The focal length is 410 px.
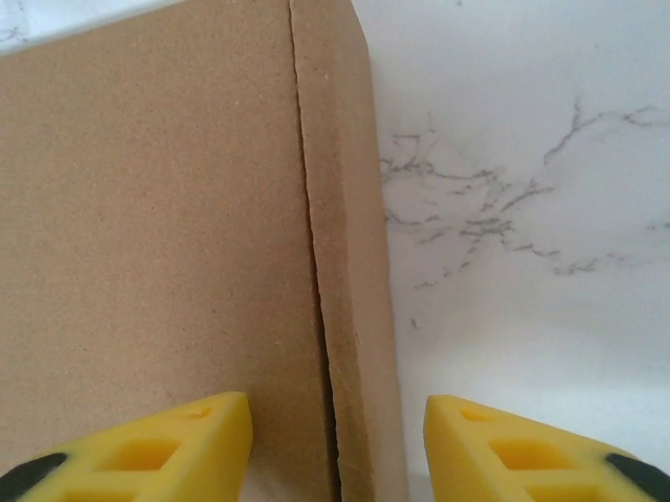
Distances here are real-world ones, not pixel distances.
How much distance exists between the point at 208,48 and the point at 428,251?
0.269 ft

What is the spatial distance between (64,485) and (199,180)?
0.06m

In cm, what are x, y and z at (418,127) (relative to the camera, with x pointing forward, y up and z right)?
(12.8, 4.0, 2.6)

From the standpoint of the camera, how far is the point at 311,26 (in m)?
0.08

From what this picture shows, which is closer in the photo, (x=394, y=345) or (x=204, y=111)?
(x=204, y=111)

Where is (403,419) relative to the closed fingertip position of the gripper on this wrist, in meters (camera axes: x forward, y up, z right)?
(0.039, -0.017, 0.021)

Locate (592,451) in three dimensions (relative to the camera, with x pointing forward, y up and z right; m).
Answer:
(0.064, -0.031, 0.041)

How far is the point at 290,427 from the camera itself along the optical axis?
0.288 ft

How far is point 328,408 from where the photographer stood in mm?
85

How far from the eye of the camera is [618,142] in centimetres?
11.2

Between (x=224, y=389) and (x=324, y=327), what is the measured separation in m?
0.03

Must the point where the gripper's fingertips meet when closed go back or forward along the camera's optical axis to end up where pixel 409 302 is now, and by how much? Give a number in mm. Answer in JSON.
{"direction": "forward", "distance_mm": 37}

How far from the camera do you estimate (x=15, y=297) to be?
4.61 inches

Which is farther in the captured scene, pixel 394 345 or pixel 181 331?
pixel 394 345

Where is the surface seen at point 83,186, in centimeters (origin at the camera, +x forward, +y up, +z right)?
(10.7, 1.8, -6.6)

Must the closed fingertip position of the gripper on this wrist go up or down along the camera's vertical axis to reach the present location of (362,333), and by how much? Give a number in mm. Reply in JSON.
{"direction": "up", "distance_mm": 19}

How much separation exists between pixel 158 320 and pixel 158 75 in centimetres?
6.0

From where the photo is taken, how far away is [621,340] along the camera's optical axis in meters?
0.11

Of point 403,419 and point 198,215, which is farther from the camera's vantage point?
point 403,419

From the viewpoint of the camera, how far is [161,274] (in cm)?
9.8

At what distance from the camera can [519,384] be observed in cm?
12.2

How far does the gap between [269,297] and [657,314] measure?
0.343ft

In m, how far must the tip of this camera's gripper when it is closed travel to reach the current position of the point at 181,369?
0.04

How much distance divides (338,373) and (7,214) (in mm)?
106

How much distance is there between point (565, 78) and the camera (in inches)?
4.55
